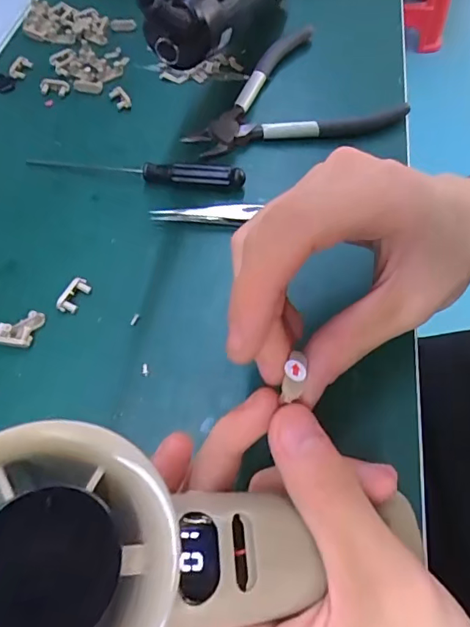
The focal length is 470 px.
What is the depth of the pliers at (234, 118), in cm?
32.4
